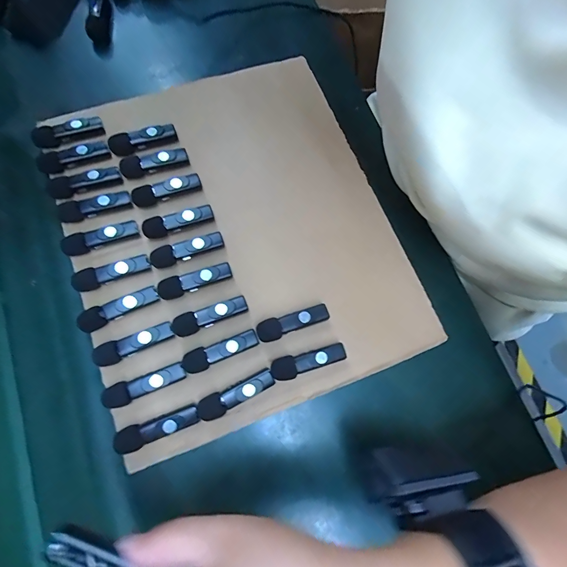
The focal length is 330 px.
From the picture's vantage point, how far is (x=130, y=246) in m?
0.309

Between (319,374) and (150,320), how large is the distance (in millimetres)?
158

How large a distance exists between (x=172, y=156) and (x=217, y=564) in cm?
31.3

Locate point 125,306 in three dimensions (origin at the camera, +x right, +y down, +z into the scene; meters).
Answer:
(-0.134, 0.020, 0.279)

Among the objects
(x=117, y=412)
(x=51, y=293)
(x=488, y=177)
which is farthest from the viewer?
(x=51, y=293)

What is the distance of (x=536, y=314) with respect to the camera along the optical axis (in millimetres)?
382

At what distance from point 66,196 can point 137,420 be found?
0.720 ft

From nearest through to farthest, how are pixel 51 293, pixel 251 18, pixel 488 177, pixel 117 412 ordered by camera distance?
1. pixel 488 177
2. pixel 117 412
3. pixel 51 293
4. pixel 251 18

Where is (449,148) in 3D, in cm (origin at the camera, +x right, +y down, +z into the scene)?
(11.2, -9.1, 22.4)

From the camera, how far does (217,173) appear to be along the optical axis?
1.038 feet

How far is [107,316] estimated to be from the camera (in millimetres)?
280

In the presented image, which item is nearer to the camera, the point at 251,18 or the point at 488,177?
the point at 488,177

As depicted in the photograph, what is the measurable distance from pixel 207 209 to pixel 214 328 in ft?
0.368

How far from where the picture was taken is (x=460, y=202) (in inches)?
9.23

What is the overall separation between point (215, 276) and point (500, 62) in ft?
0.800

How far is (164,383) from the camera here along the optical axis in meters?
0.269

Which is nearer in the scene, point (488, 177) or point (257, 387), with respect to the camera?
point (488, 177)

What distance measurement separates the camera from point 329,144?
346 millimetres

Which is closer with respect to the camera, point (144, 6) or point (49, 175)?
point (49, 175)

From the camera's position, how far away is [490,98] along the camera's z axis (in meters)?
0.196

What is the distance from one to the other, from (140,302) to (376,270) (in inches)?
8.64

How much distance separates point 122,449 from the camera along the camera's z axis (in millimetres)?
255

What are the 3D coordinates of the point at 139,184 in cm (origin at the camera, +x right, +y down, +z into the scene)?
(-14.4, -9.9, 32.9)
